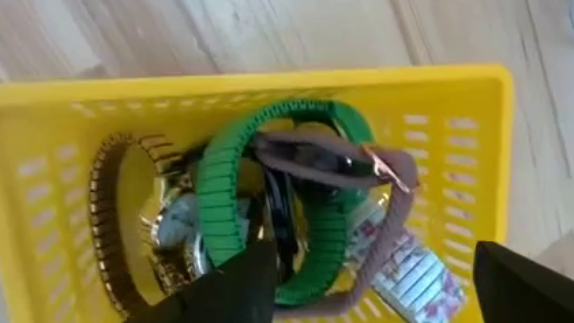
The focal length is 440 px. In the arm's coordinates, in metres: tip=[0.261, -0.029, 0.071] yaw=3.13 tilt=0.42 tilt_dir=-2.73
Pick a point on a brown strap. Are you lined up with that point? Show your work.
Brown strap: at (396, 203)
Where the gripper would land: (313, 212)
Error right in the picture ~ 0.017 m
Error up in the picture ~ 0.007 m
Picture right, in the arm's axes = (cos(yaw), sin(yaw)) = (cos(3.13), sin(3.13)) = (-1.000, 0.012)
Picture up, in the arm's axes = (-sin(yaw), cos(yaw)) = (-0.012, -1.000)
Move = error right * picture right + error up * picture up = 0.017 * (-1.000, 0.012) + 0.007 * (-0.012, -1.000) = (-0.017, -0.007) m
Goal = tip + move = (0.261, -0.029) + (-0.017, -0.007) = (0.244, -0.036) m
Length of the move = sqrt((-0.017)**2 + (-0.007)**2) = 0.018 m
Lined up (within 0.02 m)? 0.018 < 0.02, so yes
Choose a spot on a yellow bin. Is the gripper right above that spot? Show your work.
Yellow bin: at (239, 90)
Where the gripper would land: (313, 212)
Error right in the picture ~ -0.027 m
Error up in the picture ~ 0.041 m
Picture right, in the arm's axes = (cos(yaw), sin(yaw)) = (cos(3.13), sin(3.13)) = (-1.000, 0.012)
Picture up, in the arm's axes = (-sin(yaw), cos(yaw)) = (-0.012, -1.000)
Move = error right * picture right + error up * picture up = -0.027 * (-1.000, 0.012) + 0.041 * (-0.012, -1.000) = (0.027, -0.041) m
Goal = tip + move = (0.261, -0.029) + (0.027, -0.041) = (0.288, -0.070) m
Length of the move = sqrt(0.027**2 + (-0.041)**2) = 0.049 m
Lined up (within 0.02 m)? 0.049 >= 0.02, so no
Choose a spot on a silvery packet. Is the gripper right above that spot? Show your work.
Silvery packet: at (413, 281)
Where the gripper would land: (313, 212)
Error right in the picture ~ 0.032 m
Error up in the picture ~ -0.026 m
Picture right, in the arm's axes = (cos(yaw), sin(yaw)) = (cos(3.13), sin(3.13)) = (-1.000, 0.012)
Picture up, in the arm's axes = (-sin(yaw), cos(yaw)) = (-0.012, -1.000)
Move = error right * picture right + error up * picture up = 0.032 * (-1.000, 0.012) + (-0.026) * (-0.012, -1.000) = (-0.032, 0.026) m
Goal = tip + move = (0.261, -0.029) + (-0.032, 0.026) = (0.229, -0.003) m
Length of the move = sqrt((-0.032)**2 + 0.026**2) = 0.041 m
Lined up (within 0.02 m)? 0.041 >= 0.02, so no
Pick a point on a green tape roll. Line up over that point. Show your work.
Green tape roll: at (225, 169)
Where the gripper would land: (313, 212)
Error right in the picture ~ -0.031 m
Error up in the picture ~ 0.019 m
Picture right, in the arm's axes = (cos(yaw), sin(yaw)) = (cos(3.13), sin(3.13)) = (-1.000, 0.012)
Picture up, in the arm's axes = (-sin(yaw), cos(yaw)) = (-0.012, -1.000)
Move = error right * picture right + error up * picture up = -0.031 * (-1.000, 0.012) + 0.019 * (-0.012, -1.000) = (0.031, -0.019) m
Goal = tip + move = (0.261, -0.029) + (0.031, -0.019) = (0.292, -0.048) m
Length of the move = sqrt(0.031**2 + (-0.019)**2) = 0.036 m
Lined up already (within 0.02 m)? 0.036 >= 0.02, so no
